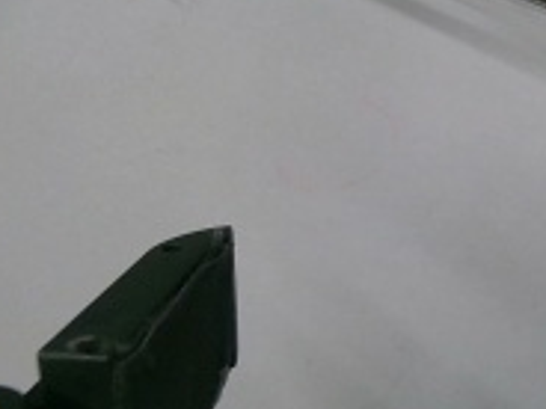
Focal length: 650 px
is the spot at pixel 393,211 further away than 100 millimetres from cam
Answer yes or no.
yes
Between the spot at pixel 304,34 and the spot at pixel 520,72, which is nearer the lens?
the spot at pixel 520,72
Find how much deeper the spot at pixel 482,90 is than the spot at pixel 333,303 in this image. (in mm) Roughly is fine.
34 millimetres
how far the spot at pixel 482,90 from the spot at pixel 393,211
(in mm) Roughly is fine.
54 millimetres
Depth to the spot at pixel 529,25, please. (in mm) Roughly is fine.
208 millimetres
At what distance from the camera does the spot at pixel 256,170 appear (mm)? Roughly is fine.
201 millimetres
Q: distance between the spot at pixel 256,170 and the spot at pixel 520,72 (mm)? Roughly is fine.
88 millimetres
